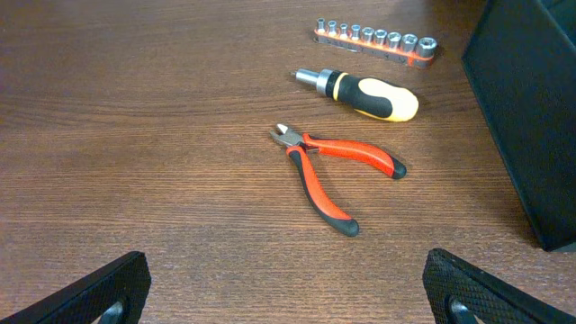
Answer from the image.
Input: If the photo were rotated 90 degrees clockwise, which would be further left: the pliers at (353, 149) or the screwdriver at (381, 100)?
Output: the pliers
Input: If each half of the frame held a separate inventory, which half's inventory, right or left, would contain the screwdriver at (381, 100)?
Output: right
